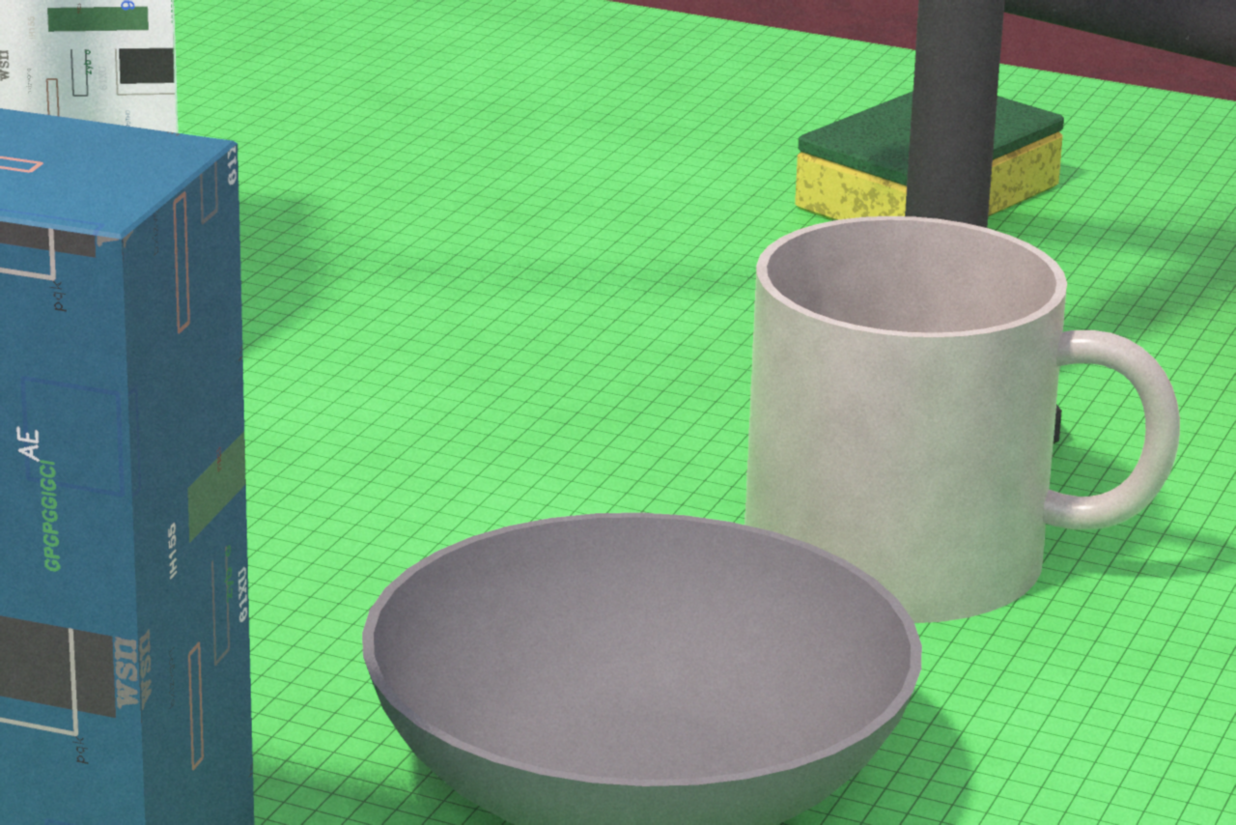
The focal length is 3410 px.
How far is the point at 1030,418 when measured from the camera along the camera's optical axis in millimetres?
981

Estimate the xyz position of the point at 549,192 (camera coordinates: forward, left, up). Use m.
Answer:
(1.293, 0.026, 0.083)

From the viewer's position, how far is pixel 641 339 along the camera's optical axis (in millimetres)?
1171

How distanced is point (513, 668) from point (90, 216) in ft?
0.842

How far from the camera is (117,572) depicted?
748 millimetres

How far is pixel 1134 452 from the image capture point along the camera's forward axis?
1.099 m

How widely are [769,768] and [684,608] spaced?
125 mm

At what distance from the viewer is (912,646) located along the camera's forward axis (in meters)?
0.891

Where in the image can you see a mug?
(928, 411)

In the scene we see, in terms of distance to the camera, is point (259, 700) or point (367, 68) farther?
point (367, 68)

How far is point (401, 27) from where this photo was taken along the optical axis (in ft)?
4.799

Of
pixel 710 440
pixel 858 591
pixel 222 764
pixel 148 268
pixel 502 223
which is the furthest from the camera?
pixel 502 223

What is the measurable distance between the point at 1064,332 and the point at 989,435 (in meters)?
0.041

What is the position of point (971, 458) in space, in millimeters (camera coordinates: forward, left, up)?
(972, -101, -13)

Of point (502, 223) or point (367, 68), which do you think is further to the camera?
point (367, 68)

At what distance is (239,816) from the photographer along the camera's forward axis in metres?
0.831

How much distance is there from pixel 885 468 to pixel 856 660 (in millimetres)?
73

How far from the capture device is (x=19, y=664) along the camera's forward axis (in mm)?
766
